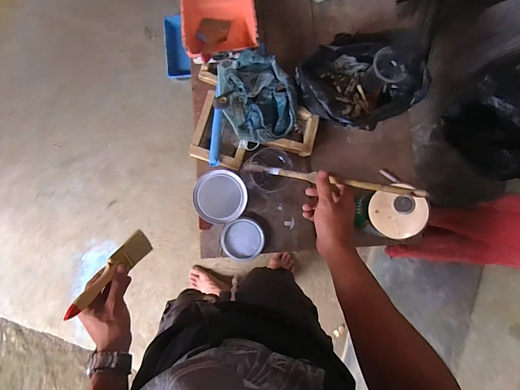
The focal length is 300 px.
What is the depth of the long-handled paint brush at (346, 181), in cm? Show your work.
Edges: (243, 167), (427, 193)
Real size across the line of sight ≈ 32.9 cm
Size in pixels = √((427 - 243)² + (193 - 167)²) = 186 px
Depth = focal length · real size / size in pixels = 300 · 32.9 / 186 = 53.1 cm
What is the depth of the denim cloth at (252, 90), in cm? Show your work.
Edges: (256, 50), (256, 142)
Real size across the line of sight ≈ 20.1 cm
Size in pixels = 142 - 50 = 92 px
Depth = focal length · real size / size in pixels = 300 · 20.1 / 92 = 65.5 cm
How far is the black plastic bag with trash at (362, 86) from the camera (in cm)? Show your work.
Edges: (295, 80), (430, 80)
Real size across the line of sight ≈ 28.4 cm
Size in pixels = 430 - 295 = 135 px
Depth = focal length · real size / size in pixels = 300 · 28.4 / 135 = 63.1 cm
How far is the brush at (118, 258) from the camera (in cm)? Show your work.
Edges: (63, 320), (147, 236)
Real size across the line of sight ≈ 19.2 cm
Size in pixels = √((147 - 63)² + (320 - 236)²) = 119 px
Depth = focal length · real size / size in pixels = 300 · 19.2 / 119 = 48.4 cm
